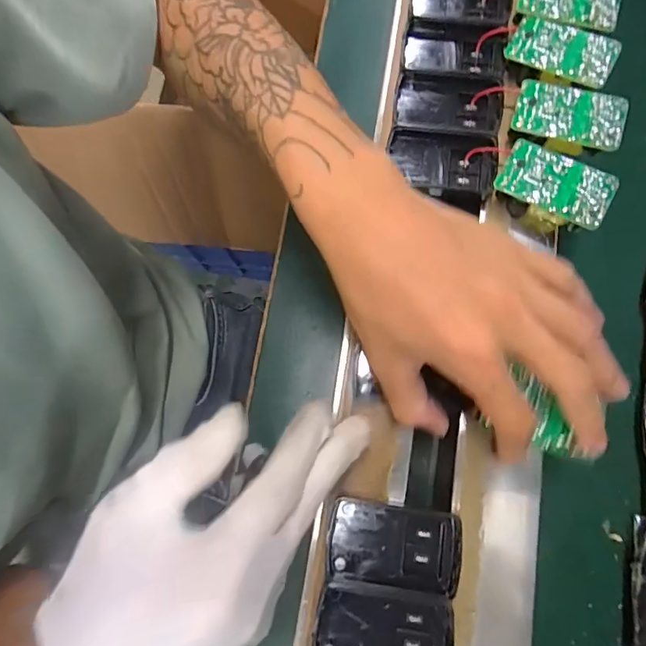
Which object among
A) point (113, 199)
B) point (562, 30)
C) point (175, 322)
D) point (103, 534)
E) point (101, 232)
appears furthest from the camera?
point (113, 199)

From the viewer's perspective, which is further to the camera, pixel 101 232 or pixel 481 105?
pixel 101 232

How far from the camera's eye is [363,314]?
0.207 m

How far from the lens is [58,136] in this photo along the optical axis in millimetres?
436

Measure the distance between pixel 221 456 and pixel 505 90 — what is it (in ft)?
0.906

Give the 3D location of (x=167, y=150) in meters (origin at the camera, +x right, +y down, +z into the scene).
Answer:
(-0.156, -0.174, 0.456)

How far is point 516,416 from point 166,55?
0.278 metres

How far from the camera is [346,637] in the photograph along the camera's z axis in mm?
229

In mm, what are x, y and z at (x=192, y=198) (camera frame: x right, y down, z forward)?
(-149, -143, 517)

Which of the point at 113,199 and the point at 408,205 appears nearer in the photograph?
the point at 408,205

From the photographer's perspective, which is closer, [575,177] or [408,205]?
[408,205]

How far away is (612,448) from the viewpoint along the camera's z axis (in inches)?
11.50

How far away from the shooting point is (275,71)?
228 mm

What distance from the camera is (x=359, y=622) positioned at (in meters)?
0.231

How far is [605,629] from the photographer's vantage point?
264mm

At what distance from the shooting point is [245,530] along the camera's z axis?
0.179 meters

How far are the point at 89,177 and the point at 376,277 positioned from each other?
422 millimetres

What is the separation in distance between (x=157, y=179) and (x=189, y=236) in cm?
9.0

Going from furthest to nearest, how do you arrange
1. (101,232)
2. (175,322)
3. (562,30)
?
(175,322)
(101,232)
(562,30)

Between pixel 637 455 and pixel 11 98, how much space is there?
0.406 m

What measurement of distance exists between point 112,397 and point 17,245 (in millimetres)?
130

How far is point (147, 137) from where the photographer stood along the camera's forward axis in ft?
1.445

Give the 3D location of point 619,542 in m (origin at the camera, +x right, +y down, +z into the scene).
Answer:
(0.193, 0.143, 0.273)
